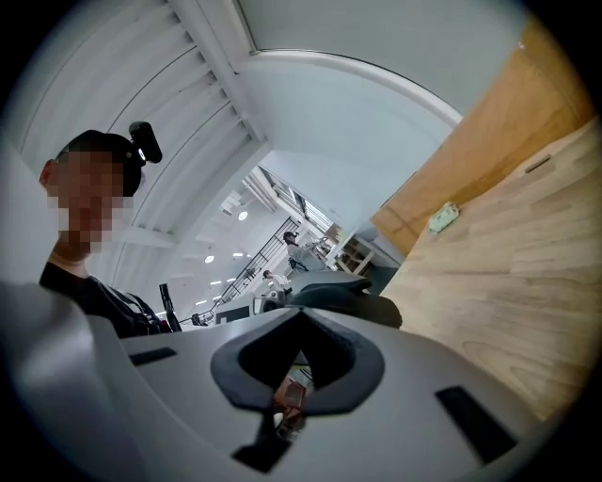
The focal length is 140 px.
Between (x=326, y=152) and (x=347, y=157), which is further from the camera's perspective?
(x=326, y=152)

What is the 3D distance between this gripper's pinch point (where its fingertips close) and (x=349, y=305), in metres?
0.06

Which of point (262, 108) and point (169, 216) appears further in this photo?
point (169, 216)

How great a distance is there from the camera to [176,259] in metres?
1.68

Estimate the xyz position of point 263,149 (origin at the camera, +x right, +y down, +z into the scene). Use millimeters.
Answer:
(-516, -1228, 1778)

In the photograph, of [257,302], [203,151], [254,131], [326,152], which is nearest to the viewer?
[257,302]

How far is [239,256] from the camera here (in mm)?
4668

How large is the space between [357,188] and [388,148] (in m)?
0.61

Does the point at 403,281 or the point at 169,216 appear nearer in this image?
the point at 403,281

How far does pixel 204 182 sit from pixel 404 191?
221.1cm

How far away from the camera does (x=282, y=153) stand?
182.6 centimetres

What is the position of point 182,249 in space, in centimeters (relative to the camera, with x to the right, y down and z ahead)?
(-170.1, 18.4, 167.9)

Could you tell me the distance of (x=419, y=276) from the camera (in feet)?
1.61

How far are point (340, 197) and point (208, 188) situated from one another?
1.77m

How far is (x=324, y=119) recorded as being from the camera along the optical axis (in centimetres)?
83.5

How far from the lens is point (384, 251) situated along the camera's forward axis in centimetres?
145.9

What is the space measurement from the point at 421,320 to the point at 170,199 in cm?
235.7

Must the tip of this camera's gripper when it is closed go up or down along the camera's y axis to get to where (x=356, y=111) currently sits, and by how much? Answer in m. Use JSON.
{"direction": "up", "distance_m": 0.765}

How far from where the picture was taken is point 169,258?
1.61 m

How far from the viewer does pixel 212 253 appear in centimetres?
427.7

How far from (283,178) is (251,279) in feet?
11.32

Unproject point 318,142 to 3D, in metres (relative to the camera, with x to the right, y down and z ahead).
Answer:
(0.162, -0.844, 1.133)

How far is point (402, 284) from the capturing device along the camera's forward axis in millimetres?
566

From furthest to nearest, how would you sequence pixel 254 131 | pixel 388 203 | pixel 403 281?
pixel 254 131, pixel 388 203, pixel 403 281

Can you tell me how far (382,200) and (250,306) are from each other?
4.334 feet

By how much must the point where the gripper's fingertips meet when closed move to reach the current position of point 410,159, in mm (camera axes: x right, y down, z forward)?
(633, -489, 518)

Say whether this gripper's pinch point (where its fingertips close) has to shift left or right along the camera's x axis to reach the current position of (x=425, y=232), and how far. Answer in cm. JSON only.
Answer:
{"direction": "right", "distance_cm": 73.7}
